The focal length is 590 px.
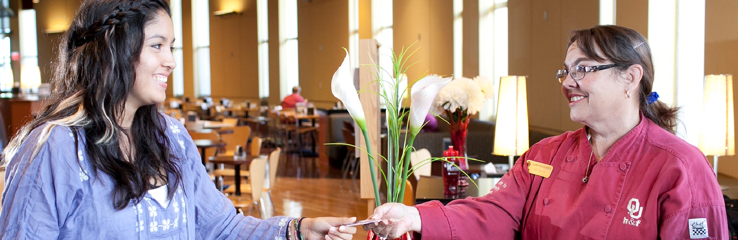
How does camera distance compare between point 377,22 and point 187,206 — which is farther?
point 377,22

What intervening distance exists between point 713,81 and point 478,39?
501 centimetres

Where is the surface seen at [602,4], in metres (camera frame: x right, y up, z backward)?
(2.01, 1.00, -5.14)

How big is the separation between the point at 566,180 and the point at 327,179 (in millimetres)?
6631

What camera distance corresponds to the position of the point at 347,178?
8.10 metres

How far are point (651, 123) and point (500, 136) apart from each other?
1607mm

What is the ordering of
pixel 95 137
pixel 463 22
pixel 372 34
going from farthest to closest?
pixel 372 34, pixel 463 22, pixel 95 137

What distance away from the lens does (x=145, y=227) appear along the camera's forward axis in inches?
48.4

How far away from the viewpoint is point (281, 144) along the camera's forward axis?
1222 cm

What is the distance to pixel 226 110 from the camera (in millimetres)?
14089

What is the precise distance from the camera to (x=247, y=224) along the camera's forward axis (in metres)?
1.51

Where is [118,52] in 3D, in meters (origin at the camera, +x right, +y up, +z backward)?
(-0.53, 0.14, -1.21)

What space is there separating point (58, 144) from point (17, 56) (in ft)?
73.5

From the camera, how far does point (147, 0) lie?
1286 mm

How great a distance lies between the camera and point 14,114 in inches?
369

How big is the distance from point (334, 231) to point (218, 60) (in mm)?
17349

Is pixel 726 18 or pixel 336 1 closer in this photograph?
pixel 726 18

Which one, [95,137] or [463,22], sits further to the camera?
[463,22]

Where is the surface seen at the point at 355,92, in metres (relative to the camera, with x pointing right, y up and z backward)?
(-0.03, 0.06, -1.21)

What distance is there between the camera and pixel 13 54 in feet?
65.8

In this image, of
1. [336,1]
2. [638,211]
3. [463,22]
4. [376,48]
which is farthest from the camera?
[336,1]

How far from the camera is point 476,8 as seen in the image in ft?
25.6

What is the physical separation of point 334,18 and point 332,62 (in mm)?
1032
